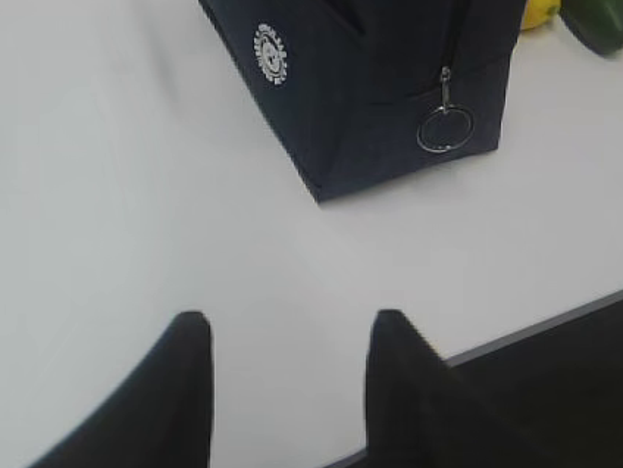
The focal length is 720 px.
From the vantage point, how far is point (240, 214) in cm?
42.3

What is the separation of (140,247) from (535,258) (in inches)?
8.77

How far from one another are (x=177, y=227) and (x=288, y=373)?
10.7 cm

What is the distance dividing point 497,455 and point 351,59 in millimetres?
283

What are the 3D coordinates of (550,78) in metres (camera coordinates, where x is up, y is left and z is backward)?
(0.105, -0.160, -0.490)

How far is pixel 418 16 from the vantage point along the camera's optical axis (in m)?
0.33

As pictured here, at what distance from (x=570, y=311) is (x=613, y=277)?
33 mm

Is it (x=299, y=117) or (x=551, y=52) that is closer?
(x=299, y=117)

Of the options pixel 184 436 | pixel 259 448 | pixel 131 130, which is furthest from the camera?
pixel 131 130

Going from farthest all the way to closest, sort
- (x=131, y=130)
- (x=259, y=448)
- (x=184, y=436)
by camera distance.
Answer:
(x=131, y=130), (x=259, y=448), (x=184, y=436)

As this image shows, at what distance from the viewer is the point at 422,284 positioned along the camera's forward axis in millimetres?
405

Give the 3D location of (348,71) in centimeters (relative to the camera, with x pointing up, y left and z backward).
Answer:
(7.9, -1.8, -34.8)

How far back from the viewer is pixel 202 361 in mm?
104

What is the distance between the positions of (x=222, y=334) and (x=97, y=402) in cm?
6.9

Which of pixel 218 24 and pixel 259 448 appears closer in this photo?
pixel 259 448

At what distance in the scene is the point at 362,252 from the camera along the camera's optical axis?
413 millimetres

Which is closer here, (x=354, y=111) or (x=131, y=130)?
(x=354, y=111)

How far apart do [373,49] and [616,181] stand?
19.9cm

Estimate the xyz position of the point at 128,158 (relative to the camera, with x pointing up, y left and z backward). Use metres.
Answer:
(0.047, 0.113, -0.440)

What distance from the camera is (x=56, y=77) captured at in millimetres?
472

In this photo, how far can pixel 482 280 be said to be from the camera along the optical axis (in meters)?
0.41

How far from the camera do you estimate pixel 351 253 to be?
41.2cm

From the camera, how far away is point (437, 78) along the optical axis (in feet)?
1.19
